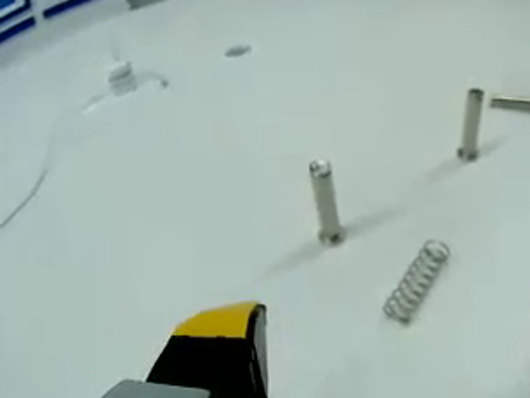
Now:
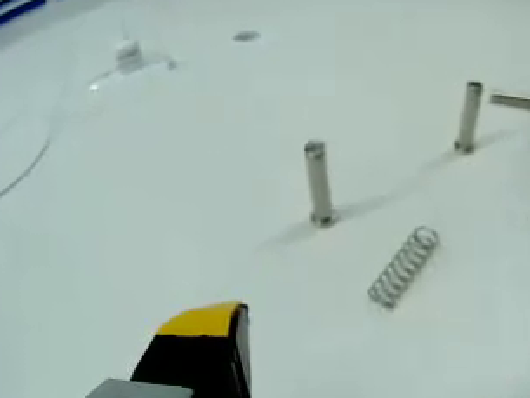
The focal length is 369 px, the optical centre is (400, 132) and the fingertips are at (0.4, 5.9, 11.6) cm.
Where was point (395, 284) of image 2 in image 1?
[409, 299]
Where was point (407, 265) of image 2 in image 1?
[420, 279]
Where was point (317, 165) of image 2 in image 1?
[323, 184]
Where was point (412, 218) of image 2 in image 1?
[422, 231]
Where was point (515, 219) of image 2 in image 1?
[523, 225]
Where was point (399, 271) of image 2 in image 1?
[413, 286]
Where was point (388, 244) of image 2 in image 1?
[399, 259]
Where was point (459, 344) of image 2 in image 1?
[476, 355]
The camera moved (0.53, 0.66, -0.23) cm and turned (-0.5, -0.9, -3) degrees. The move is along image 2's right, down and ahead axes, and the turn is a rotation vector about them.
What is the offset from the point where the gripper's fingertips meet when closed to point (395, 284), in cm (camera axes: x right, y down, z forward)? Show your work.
Match in image 1: (409, 299)
Lens distortion: too large to triangulate
Estimated depth ≈ 18.4 cm
Right of the camera ≈ -0.3 cm
Down from the camera ≈ 8.0 cm
From the fingertips = (right, down, depth) - fingertips = (-0.3, 8.0, 18.4) - (0.4, 5.9, 11.6) = (-0.7, 2.1, 6.8) cm
Between the fingers? no
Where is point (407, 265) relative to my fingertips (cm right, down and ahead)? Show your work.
Match in image 1: (420, 279)
Lens distortion: too large to triangulate
Estimated depth ≈ 19.4 cm
Right of the camera ≈ 0.4 cm
Down from the camera ≈ 7.3 cm
From the fingertips = (right, down, depth) - fingertips = (0.4, 7.3, 19.4) - (0.4, 5.9, 11.6) = (0.0, 1.4, 7.8) cm
Between the fingers? no
